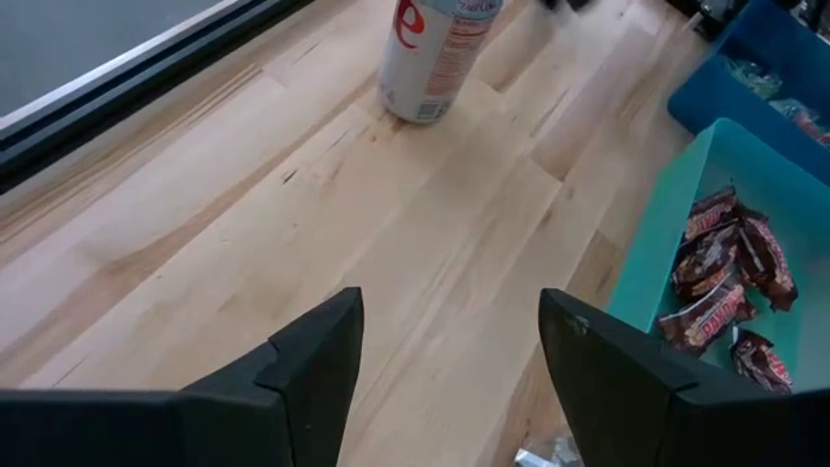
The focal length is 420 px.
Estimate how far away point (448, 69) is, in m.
0.29
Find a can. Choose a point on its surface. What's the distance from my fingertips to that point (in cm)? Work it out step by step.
Where the fingertips would meet: at (456, 310), depth ≈ 11.0 cm
Can: at (438, 26), depth ≈ 26.0 cm
Ahead = object depth − fingertip depth = 26.0 − 11.0 = 15.0 cm
Right of the fingertips ≈ 0.3 cm
Down from the fingertips ≈ -15.0 cm
Total distance = √(ahead² + right² + down²) = √(15.0² + 0.3² + (-15.0)²) = 21.2 cm
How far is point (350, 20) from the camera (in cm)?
37.7
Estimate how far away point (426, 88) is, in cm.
30.7
